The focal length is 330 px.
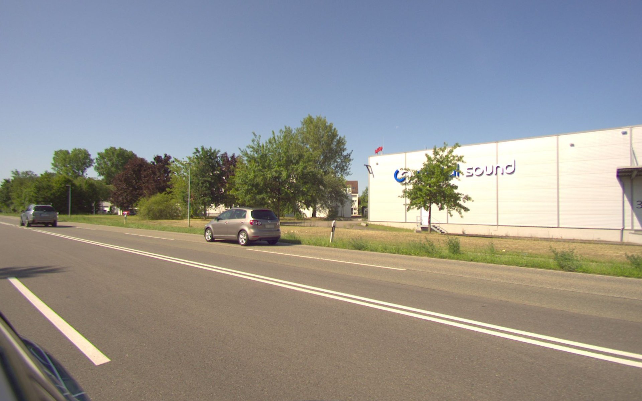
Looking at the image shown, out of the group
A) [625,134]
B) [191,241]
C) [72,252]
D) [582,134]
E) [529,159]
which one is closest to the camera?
[72,252]

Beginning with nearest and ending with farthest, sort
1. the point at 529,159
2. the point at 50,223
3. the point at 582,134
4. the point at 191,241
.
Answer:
the point at 191,241
the point at 50,223
the point at 582,134
the point at 529,159

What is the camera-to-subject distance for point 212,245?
540 inches

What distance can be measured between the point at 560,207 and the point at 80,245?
117 ft

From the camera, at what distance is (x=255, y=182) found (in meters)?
26.0

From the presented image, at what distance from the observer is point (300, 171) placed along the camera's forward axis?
27.9 metres

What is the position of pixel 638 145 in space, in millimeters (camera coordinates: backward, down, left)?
(-26993, -4202, -26072)

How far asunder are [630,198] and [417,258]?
91.8ft

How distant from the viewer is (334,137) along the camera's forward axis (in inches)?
2188

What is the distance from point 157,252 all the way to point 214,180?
98.0ft

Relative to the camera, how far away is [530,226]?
104 ft

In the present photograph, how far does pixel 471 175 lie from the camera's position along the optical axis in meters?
35.3

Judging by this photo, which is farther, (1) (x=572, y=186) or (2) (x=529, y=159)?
(2) (x=529, y=159)

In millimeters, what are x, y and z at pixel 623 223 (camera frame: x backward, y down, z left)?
(-27455, 1904, -25273)

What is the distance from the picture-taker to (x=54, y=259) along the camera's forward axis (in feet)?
31.7

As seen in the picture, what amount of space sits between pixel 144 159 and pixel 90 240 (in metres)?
50.4

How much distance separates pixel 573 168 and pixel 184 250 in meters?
33.3

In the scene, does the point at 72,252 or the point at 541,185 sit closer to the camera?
the point at 72,252

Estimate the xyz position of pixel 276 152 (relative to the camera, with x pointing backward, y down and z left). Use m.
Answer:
(-30.14, -4.15, 3.62)

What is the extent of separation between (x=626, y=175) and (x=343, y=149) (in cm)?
3931

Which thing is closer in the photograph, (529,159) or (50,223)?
(50,223)

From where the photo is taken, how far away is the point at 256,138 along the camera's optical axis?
2751cm

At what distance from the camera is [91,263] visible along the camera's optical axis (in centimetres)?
881
